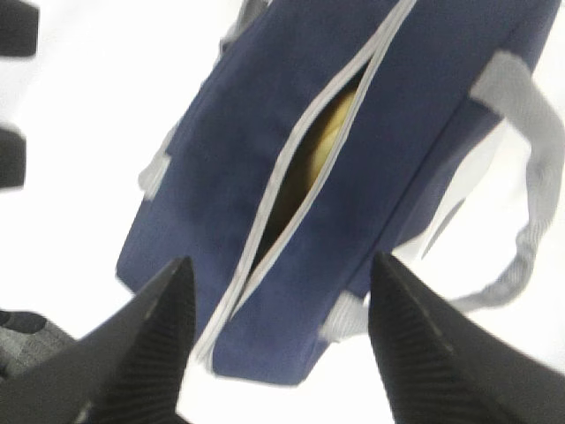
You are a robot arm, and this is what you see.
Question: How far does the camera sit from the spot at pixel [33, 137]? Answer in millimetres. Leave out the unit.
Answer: 469

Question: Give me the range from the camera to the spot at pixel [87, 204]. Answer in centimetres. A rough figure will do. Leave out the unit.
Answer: 45

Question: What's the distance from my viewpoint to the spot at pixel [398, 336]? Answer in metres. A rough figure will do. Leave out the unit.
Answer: 0.10

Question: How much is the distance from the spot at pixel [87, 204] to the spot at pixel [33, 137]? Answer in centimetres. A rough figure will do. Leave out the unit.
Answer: 10

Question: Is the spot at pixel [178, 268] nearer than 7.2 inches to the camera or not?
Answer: Yes

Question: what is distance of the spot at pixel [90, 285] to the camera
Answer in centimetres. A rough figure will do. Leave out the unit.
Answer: 44

